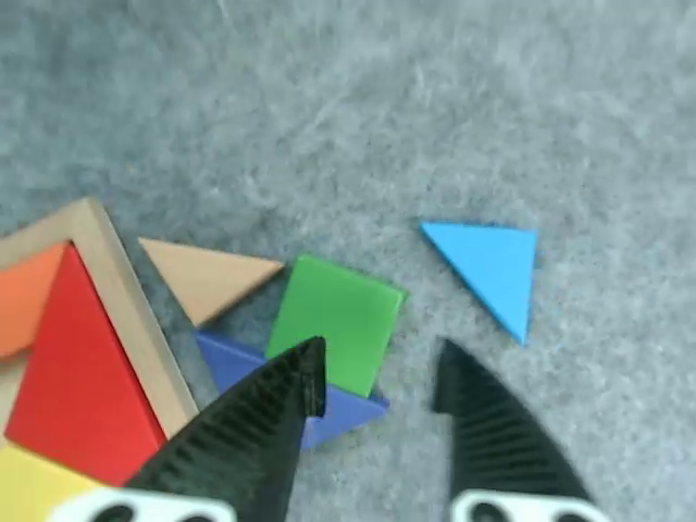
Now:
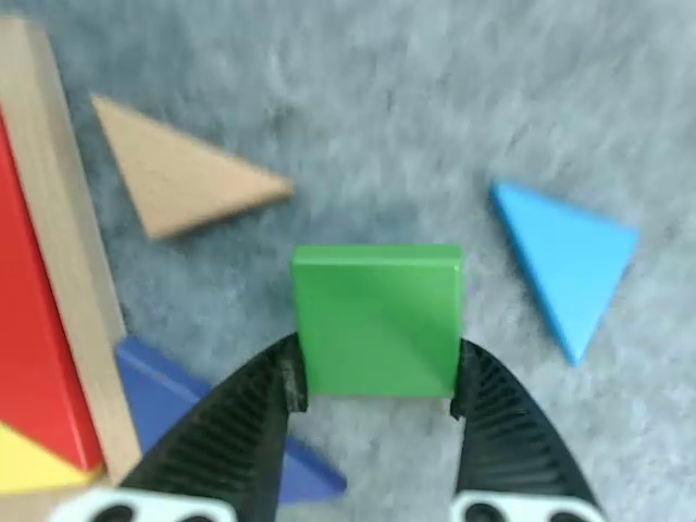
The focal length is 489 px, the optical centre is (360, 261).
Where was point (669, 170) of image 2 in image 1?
[551, 177]
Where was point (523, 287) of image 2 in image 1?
[471, 295]
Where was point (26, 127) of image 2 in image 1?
[101, 270]
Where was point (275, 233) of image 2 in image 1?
[279, 298]
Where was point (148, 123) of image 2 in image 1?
[177, 246]
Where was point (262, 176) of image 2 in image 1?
[261, 260]
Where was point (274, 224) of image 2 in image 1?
[277, 292]
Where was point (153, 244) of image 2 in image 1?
[199, 330]
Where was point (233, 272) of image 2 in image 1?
[257, 334]
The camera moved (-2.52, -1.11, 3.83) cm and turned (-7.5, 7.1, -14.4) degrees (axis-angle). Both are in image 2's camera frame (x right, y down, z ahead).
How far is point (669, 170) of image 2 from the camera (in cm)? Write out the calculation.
Same point in image 1: (551, 177)
Lens distortion: small
Without the rotation = (551, 177) rotated by (7.5, -7.1, 14.4) degrees = (511, 157)
Disparity in x = 511 - 669 = -158 px
Pixels from centre = 511 - 360 = 151 px
Depth = (focal length · move right - pixels from centre · move ahead) / disparity = (489 · (-2.52) - 151 · 3.83) / (-158) = (-1232.28 - 578.33) / (-158) = -1810.61 / (-158) = 11.5 cm
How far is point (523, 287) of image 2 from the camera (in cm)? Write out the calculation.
Same point in image 1: (471, 295)
Lens distortion: small
Without the rotation = (471, 295) rotated by (7.5, -7.1, 14.4) degrees = (405, 250)
Disparity in x = 405 - 523 = -118 px
Pixels from centre = 405 - 360 = 45 px
Depth = (focal length · move right - pixels from centre · move ahead) / disparity = (489 · (-2.52) - 45 · 3.83) / (-118) = (-1232.28 - 172.35) / (-118) = -1404.63 / (-118) = 11.9 cm
